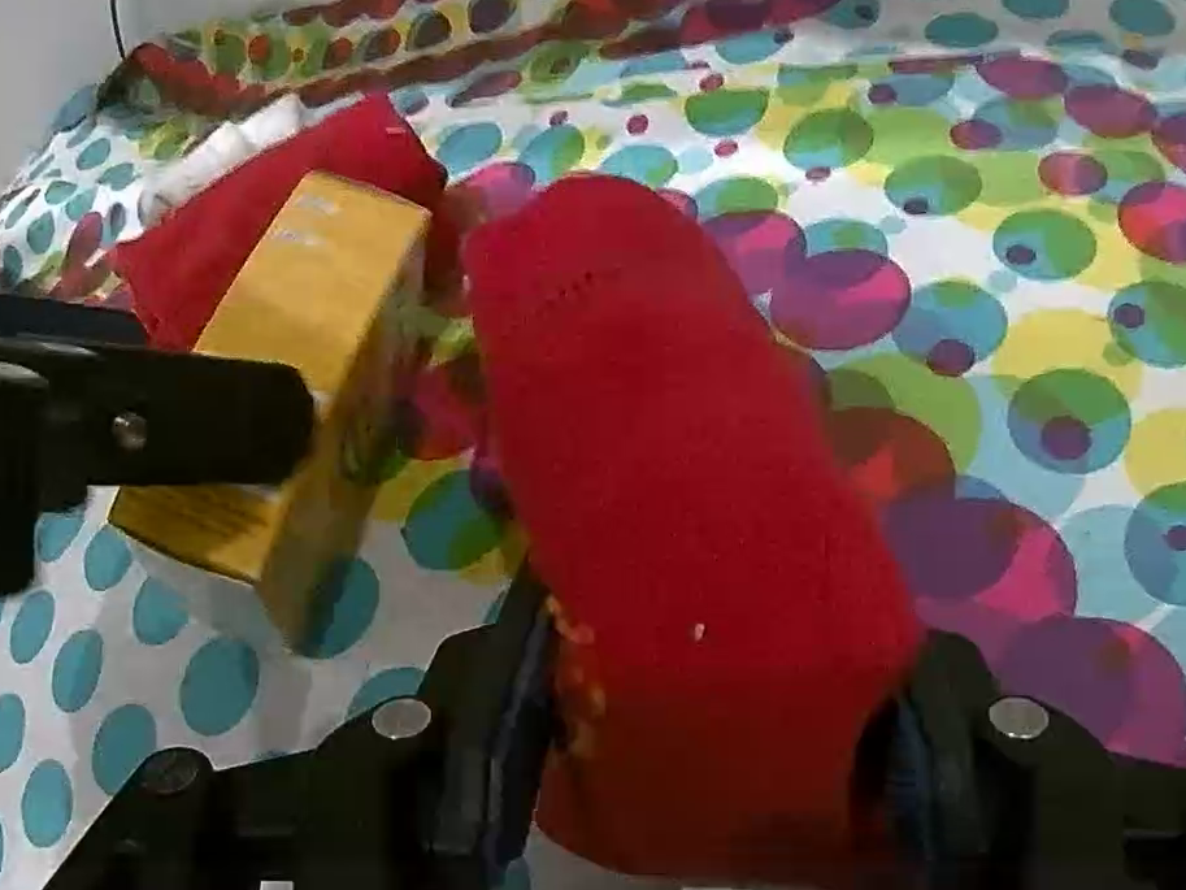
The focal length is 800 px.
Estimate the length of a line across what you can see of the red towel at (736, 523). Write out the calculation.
Actual size ≈ 4.1 cm
Endpoints: (531, 551), (867, 506)
Size in the image = √((867 - 531)² + (551 - 506)²) = 339 px
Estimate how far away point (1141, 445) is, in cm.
13.3
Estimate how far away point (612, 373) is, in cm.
11.0
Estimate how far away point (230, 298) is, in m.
0.132
